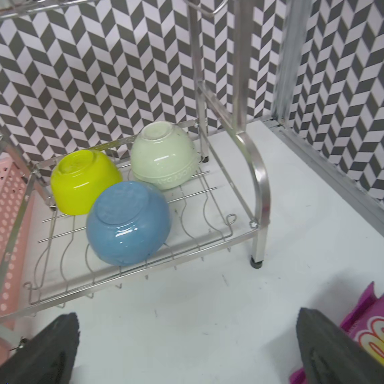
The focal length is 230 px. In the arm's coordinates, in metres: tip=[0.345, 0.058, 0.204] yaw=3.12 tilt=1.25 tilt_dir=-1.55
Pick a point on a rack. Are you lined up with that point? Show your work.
Rack: at (260, 190)
Spot straight below the gripper: (192, 382)
Error right in the picture ≈ 0.084 m
Error up in the picture ≈ 0.122 m
Picture right, in the arm's axes = (cos(yaw), sin(yaw)) = (cos(3.12), sin(3.12)) = (-1.000, 0.022)
Picture up, in the arm's axes = (-sin(yaw), cos(yaw)) = (-0.022, -1.000)
Move = error right · picture right + error up · picture up = 0.084 · (-1.000, 0.022) + 0.122 · (-0.022, -1.000) = (-0.087, -0.120) m
Goal = tip + move = (0.345, 0.058) + (-0.087, -0.120) = (0.258, -0.062) m
Length of the move = √((-0.087)² + (-0.120)²) = 0.148 m
Lined up (within 0.02 m)? 0.148 ≥ 0.02, so no
